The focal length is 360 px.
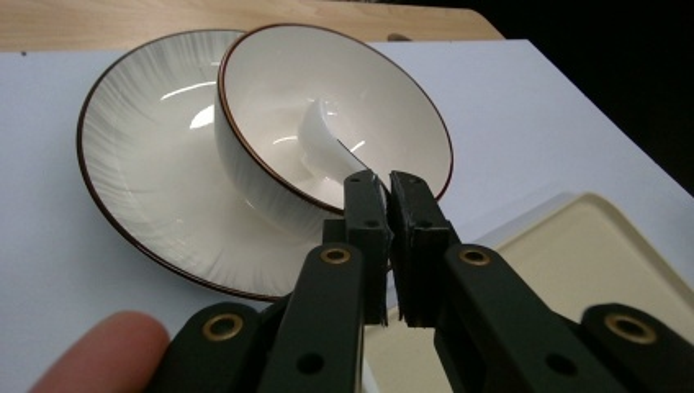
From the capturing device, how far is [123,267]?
0.16m

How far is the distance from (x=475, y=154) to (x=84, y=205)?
283 mm

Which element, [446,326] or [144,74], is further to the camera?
[144,74]

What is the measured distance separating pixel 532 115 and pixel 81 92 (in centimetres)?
41.7

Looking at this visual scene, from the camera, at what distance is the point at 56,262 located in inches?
5.85

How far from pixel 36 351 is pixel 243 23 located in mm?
291

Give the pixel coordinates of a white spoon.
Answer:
(321, 141)

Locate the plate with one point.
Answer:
[139,171]

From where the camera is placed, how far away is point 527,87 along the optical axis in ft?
1.45

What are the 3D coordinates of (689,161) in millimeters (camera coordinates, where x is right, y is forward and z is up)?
(593, 610, 61)

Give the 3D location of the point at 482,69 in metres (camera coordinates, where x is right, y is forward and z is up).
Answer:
(0.159, 0.417, 0.150)

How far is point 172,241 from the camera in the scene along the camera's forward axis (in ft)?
0.53

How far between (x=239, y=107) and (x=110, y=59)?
0.11 meters

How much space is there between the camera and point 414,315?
0.09 metres

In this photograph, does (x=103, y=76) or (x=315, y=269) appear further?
(x=103, y=76)

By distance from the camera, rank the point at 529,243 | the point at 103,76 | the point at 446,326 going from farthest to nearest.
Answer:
the point at 529,243
the point at 103,76
the point at 446,326

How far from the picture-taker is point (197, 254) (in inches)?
6.43

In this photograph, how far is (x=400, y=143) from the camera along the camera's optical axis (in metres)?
0.20

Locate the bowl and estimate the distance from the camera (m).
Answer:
(269, 90), 0.188 m

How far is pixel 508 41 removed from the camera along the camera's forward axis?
50.4 centimetres
